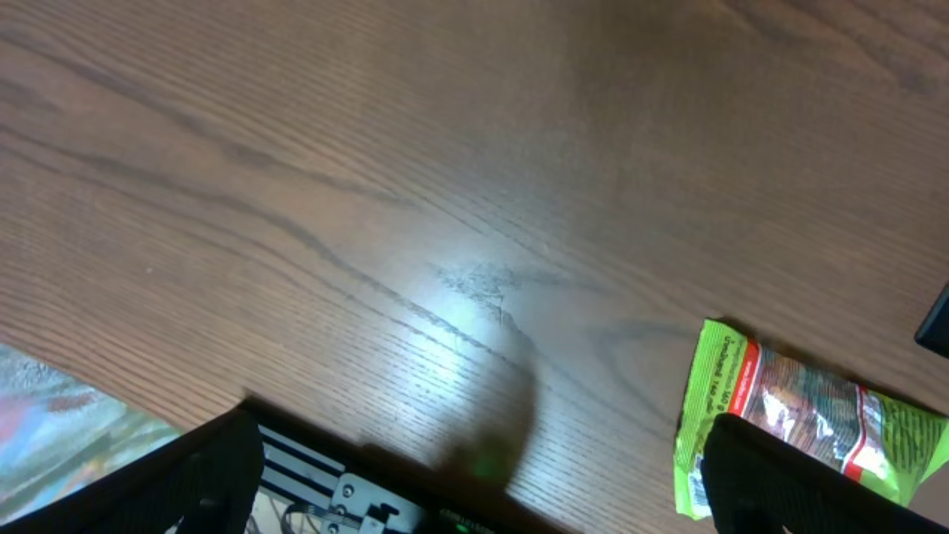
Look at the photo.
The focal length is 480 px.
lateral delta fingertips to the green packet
The lateral shift required before the jaws line up with the green packet is 24.0 centimeters to the right.
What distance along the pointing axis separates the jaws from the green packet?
Moving straight along its axis, the tool tip reaches the level of the green packet after 14.5 centimeters.
